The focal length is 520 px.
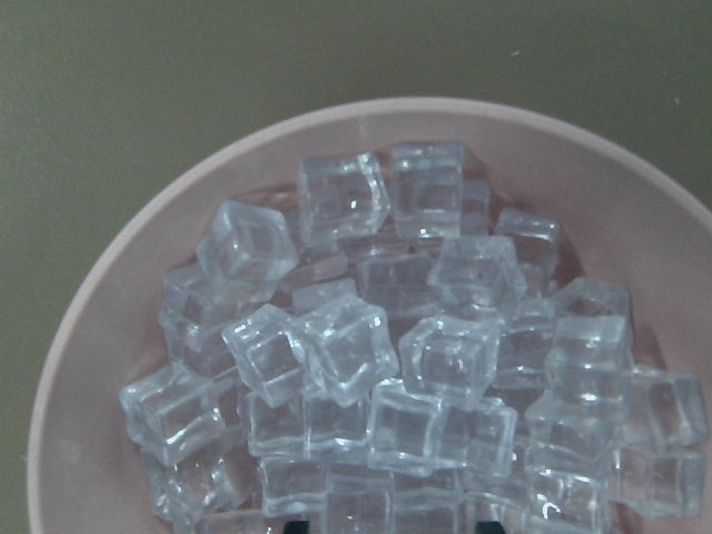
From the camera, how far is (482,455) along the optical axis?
0.159m

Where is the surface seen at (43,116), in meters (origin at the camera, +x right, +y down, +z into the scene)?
(-0.139, -0.068, 0.229)

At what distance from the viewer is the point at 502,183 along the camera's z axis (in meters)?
0.156

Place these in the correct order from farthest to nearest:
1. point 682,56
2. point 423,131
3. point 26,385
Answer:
1. point 26,385
2. point 682,56
3. point 423,131

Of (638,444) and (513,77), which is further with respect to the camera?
(513,77)

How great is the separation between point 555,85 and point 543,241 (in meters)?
0.088

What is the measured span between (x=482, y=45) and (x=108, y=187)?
0.566ft

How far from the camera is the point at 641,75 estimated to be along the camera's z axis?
213mm

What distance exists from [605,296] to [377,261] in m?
0.077

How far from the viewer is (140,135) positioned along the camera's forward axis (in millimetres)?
226

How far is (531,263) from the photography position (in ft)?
0.539

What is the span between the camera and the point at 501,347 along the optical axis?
15.9cm

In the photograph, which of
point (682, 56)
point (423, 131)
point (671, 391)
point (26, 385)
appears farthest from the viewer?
point (26, 385)

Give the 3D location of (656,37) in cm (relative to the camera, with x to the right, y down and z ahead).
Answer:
(12.4, -9.6, 21.2)

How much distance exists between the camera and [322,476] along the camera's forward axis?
6.64 inches

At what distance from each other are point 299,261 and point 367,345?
0.033 metres

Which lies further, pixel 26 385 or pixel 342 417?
pixel 26 385

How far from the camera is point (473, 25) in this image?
0.217 metres

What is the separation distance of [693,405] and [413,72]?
16.0 centimetres

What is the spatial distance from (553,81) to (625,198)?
0.102 m

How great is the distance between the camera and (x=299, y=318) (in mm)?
159

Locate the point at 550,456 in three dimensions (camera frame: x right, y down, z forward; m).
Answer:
(0.059, 0.057, 0.158)
